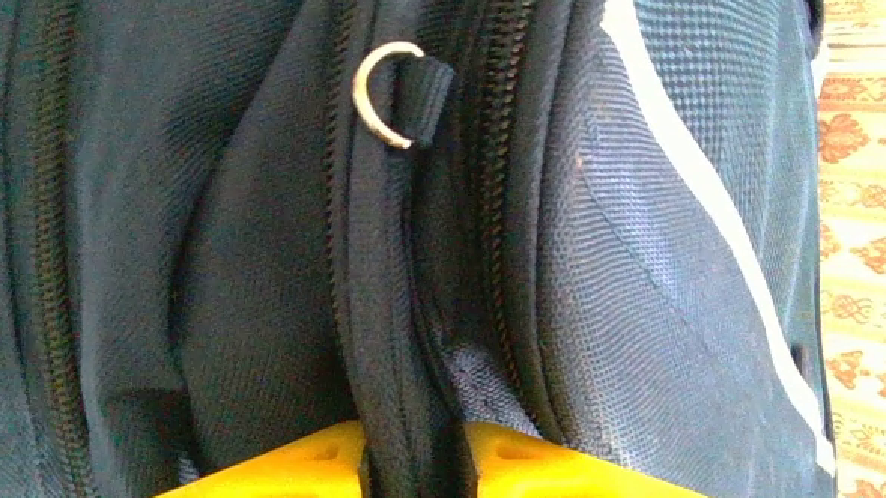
What about the zipper at (51, 215), within 37 millimeters of the jaw tips?
(A) No
(B) Yes
(A)
The gripper tips — how far from the backpack at (406, 152)?
(A) 49 millimeters
(B) 22 millimeters
(A)
